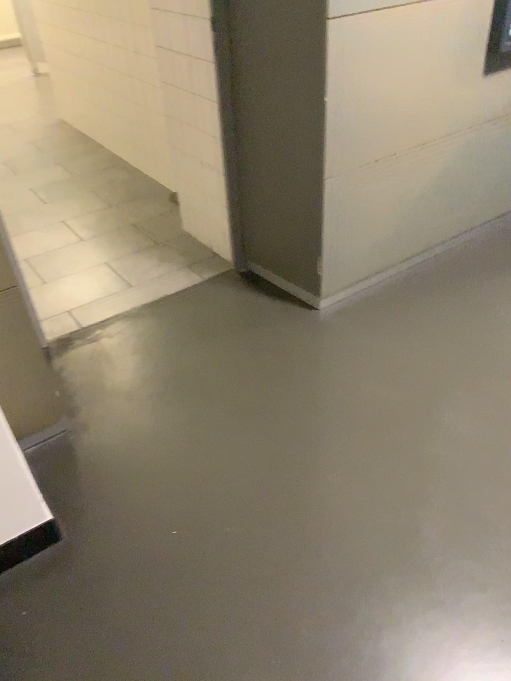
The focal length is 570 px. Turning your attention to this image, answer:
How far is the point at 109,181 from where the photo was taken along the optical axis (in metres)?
3.68

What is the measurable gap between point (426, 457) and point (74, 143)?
12.1 ft

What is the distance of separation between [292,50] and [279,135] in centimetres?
31

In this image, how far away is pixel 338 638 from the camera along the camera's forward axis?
1.33 metres

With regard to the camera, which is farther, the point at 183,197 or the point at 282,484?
the point at 183,197

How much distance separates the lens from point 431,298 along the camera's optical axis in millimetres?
2424

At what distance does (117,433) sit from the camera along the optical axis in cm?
188

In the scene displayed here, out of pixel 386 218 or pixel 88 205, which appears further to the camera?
pixel 88 205

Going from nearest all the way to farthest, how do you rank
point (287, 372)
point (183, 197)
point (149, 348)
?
point (287, 372)
point (149, 348)
point (183, 197)

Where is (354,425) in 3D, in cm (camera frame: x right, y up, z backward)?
(33, -30, -186)

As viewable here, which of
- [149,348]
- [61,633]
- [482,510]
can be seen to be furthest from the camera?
[149,348]

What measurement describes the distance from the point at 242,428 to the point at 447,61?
5.08ft

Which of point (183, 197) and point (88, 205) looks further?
point (88, 205)

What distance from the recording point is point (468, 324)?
2258mm

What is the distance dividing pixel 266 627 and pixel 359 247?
151 centimetres

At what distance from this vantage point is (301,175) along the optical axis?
6.88ft

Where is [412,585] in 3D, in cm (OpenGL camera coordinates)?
(40, -63, -142)

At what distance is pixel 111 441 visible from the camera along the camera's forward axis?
1857mm

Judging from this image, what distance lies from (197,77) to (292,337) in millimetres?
1144

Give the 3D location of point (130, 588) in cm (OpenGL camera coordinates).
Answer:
(-32, -65, -145)

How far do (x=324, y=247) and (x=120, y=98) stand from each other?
2.11m

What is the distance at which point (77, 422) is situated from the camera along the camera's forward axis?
6.34 ft

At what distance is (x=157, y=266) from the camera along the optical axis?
275 cm
